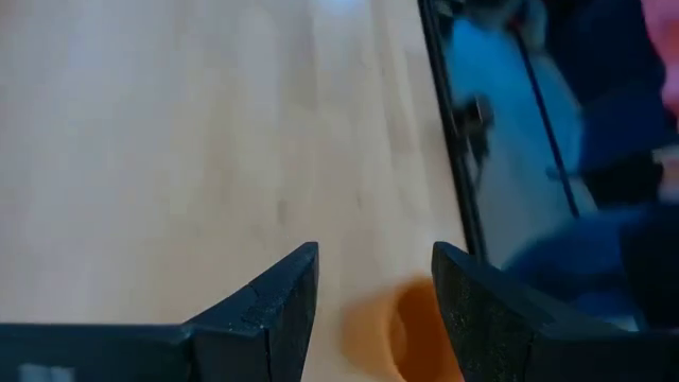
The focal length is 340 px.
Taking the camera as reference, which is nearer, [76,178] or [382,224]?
[76,178]

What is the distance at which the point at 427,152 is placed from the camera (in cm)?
45.4

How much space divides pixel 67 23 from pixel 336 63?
0.275 m

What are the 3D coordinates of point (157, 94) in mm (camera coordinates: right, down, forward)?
(-175, -94, 322)

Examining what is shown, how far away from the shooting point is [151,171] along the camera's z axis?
29.7 cm

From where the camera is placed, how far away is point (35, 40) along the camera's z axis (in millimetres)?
292

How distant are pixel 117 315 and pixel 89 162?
0.125 m

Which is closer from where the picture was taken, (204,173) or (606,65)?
(204,173)

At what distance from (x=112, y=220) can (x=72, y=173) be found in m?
0.049

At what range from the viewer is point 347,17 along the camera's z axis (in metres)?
0.477

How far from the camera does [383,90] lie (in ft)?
1.501

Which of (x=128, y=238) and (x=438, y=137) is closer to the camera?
(x=128, y=238)

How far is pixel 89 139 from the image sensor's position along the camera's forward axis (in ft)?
0.933

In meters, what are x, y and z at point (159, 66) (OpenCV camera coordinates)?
(-0.178, -0.125, 0.332)

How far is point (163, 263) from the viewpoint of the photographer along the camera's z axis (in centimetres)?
27.7

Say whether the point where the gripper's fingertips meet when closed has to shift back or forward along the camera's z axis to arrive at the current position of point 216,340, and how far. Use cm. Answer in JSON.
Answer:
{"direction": "back", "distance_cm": 7.0}

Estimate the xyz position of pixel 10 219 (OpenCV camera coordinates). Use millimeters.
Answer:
(-239, 18, 245)

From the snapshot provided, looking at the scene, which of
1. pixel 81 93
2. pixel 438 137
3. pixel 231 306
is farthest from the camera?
pixel 438 137

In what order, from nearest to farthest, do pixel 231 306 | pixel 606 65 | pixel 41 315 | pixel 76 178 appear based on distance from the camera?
pixel 231 306
pixel 41 315
pixel 76 178
pixel 606 65

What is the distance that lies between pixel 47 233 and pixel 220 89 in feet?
0.637

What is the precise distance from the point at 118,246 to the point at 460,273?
27.6cm

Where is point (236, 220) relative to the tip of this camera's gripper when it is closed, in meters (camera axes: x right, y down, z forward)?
(-0.108, 0.004, 0.205)

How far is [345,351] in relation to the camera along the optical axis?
0.316 m

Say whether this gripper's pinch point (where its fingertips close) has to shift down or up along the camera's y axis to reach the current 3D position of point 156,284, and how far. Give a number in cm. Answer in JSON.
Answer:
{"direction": "down", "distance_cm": 5.2}

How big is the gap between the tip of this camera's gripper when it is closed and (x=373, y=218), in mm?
273

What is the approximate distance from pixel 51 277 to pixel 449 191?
0.408m

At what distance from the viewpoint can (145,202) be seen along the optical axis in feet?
0.941
